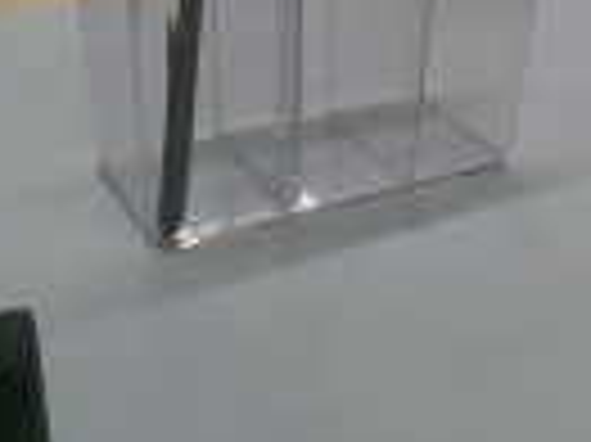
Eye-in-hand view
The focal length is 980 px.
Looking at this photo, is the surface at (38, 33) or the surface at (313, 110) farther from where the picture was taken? the surface at (38, 33)
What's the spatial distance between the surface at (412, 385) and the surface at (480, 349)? 0.9 inches
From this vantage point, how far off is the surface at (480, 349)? 9.8 inches
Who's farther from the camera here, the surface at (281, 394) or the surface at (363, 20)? the surface at (363, 20)
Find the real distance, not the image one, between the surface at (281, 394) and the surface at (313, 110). 3.4 inches
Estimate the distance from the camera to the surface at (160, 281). 10.6 inches
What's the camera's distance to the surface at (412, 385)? 9.3 inches
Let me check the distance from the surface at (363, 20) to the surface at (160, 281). 3.6 inches
